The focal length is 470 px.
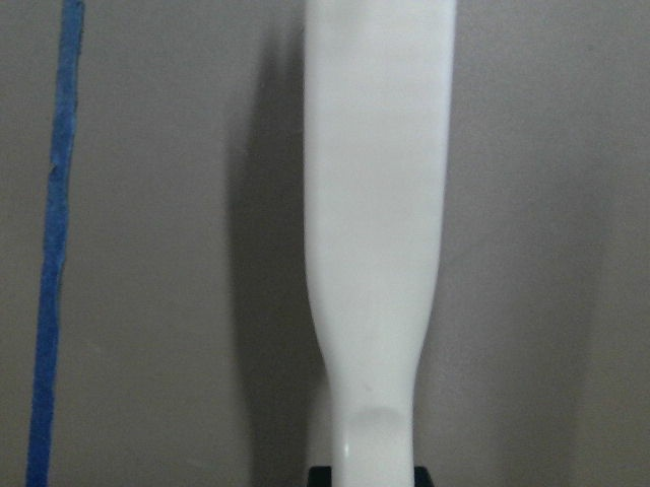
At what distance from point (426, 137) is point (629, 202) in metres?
0.16

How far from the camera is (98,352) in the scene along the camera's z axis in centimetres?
20.9

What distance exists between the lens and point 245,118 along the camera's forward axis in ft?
0.68

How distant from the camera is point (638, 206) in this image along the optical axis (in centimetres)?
22.1

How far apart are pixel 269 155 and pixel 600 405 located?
7.71 inches

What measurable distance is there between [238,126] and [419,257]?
0.12 meters

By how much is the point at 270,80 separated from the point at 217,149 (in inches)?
1.52

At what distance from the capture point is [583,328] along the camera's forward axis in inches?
8.72

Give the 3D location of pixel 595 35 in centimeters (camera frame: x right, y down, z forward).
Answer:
(12.5, -9.6, 21.6)

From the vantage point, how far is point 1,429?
20.7cm

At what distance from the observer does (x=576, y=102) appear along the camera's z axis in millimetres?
217

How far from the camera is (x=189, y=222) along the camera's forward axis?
0.21 metres

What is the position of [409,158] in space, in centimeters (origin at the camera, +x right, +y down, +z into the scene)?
(2.1, -2.1, 11.8)

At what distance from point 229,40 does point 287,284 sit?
0.11m

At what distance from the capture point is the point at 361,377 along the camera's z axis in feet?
0.39

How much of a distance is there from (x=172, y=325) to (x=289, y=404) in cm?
6.4

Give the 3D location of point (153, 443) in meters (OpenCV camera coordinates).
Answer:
(-0.078, 0.092, 0.212)

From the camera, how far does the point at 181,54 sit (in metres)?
0.21
